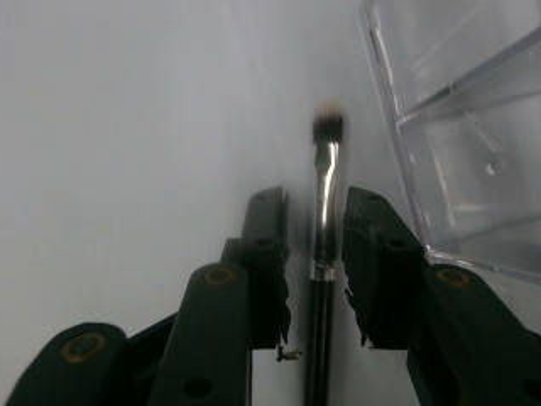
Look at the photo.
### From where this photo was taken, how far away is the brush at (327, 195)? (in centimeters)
11.4

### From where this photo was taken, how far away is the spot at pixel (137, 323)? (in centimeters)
11.3

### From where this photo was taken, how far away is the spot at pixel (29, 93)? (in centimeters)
11.3

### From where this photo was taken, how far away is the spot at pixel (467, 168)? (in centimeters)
11.6

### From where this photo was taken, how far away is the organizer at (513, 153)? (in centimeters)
11.7

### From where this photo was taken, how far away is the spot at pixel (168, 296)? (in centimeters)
11.4

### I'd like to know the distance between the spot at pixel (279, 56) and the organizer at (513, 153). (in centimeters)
8.1

